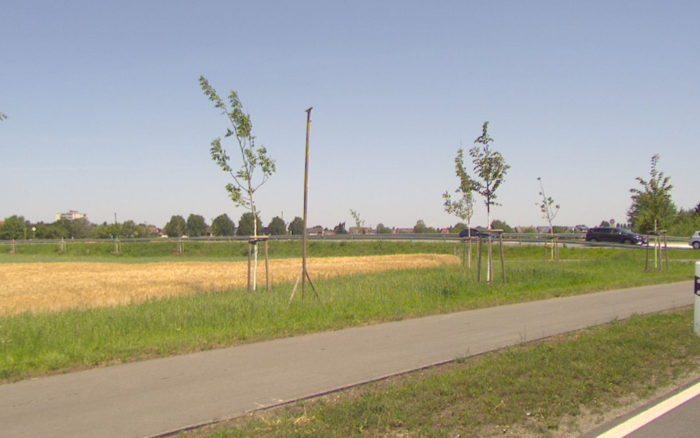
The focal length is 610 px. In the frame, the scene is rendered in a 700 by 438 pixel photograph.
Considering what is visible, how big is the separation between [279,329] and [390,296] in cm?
506

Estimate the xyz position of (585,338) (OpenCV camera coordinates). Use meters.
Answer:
(3.14, 1.56, 8.62)

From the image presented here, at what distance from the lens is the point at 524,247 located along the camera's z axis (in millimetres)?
54072

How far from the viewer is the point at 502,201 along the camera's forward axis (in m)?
19.3

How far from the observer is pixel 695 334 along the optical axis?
9.16m

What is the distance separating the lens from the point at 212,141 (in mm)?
18196

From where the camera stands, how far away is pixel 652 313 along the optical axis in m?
12.1

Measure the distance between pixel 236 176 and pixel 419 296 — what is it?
7017 mm

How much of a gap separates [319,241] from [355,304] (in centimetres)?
5752

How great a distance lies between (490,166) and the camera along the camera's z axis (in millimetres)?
19354

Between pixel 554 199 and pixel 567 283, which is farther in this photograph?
pixel 554 199

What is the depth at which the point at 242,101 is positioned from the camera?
18217 millimetres

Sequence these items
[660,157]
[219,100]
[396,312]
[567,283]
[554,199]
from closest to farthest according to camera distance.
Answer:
[396,312]
[219,100]
[567,283]
[660,157]
[554,199]

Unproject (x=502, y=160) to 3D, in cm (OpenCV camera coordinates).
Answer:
(467, -175, 1961)

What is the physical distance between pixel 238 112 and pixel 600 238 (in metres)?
46.0

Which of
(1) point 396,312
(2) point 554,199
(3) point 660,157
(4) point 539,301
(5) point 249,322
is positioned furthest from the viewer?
(2) point 554,199

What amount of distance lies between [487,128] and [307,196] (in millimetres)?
7609

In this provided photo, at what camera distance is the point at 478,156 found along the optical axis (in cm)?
2006

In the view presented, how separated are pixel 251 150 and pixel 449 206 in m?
14.7

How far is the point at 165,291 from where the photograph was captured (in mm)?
18352

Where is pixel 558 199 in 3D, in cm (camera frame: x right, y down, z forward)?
(1238, -111, 3831)

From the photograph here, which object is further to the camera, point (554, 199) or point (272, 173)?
point (554, 199)

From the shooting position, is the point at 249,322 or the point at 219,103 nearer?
the point at 249,322
